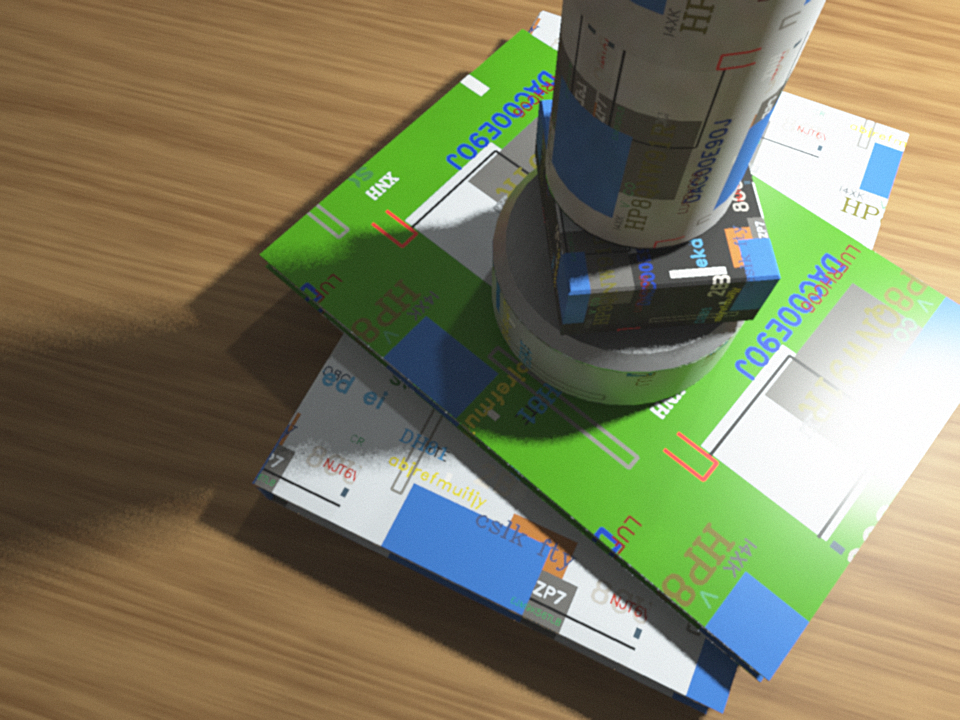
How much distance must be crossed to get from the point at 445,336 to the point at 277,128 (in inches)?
5.63

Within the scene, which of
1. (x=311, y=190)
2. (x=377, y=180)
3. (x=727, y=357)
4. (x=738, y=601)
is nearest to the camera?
(x=738, y=601)

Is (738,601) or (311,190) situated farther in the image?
(311,190)

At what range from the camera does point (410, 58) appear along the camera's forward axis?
1.210 feet

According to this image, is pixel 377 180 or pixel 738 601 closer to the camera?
pixel 738 601

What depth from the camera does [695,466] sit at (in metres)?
0.256

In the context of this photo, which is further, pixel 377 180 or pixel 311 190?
pixel 311 190

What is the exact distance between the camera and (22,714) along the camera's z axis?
0.833ft

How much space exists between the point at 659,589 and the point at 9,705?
208mm

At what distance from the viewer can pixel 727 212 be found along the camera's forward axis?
0.734ft

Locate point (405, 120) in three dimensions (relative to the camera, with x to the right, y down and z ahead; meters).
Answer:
(-0.033, -0.106, 0.354)

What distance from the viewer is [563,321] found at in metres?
0.228

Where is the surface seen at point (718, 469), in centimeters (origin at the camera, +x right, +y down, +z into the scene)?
(7.6, 3.5, 25.6)

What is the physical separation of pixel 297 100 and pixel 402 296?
0.132 metres

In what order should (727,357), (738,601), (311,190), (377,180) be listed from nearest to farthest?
(738,601), (727,357), (377,180), (311,190)

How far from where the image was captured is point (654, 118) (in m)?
0.170

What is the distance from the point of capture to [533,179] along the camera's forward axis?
0.261 metres

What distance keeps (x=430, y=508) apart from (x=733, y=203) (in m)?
0.132

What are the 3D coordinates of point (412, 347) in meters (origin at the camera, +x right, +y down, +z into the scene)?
(-0.023, -0.004, 0.274)

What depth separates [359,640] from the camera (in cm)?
26.3

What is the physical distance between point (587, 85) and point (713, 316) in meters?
0.088

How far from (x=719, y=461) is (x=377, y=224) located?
0.146 metres

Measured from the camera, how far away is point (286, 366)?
0.304 m
